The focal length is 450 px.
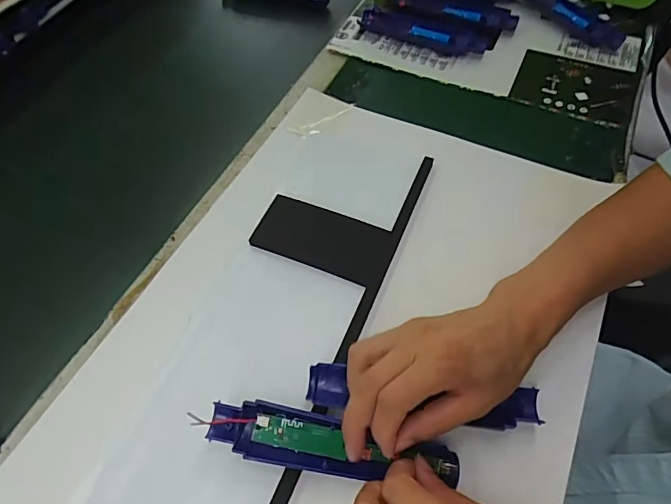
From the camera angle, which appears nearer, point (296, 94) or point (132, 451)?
point (132, 451)

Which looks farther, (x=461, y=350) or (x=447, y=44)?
(x=447, y=44)

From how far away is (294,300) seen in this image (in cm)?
39.8

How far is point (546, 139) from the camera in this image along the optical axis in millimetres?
499

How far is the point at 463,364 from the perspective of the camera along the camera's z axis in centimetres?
27.7

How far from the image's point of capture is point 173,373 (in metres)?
0.358

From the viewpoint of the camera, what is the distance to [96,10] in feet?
2.147

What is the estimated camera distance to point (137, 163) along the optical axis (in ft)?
2.491

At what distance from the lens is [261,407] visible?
31.4 centimetres

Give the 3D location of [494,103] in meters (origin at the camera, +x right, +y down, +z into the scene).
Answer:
(0.192, -0.178, 0.539)

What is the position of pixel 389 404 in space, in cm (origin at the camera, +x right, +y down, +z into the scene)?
(3.4, 9.4, 27.6)

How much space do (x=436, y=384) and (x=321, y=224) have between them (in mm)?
206

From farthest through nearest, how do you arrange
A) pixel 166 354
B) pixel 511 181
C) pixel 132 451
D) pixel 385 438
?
pixel 511 181
pixel 166 354
pixel 132 451
pixel 385 438

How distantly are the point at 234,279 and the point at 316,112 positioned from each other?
23.1 centimetres

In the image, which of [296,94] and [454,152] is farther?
[296,94]

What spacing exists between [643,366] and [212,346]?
1.582ft

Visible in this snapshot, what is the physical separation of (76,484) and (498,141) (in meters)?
0.498

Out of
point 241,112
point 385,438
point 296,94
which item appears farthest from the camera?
point 241,112

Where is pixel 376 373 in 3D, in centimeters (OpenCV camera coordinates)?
(2.7, 7.9, 29.1)

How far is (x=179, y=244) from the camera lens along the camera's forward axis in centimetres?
43.3

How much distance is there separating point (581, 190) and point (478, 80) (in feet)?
0.633

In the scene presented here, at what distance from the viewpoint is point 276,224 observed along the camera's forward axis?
0.435 meters

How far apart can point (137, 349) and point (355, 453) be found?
199mm
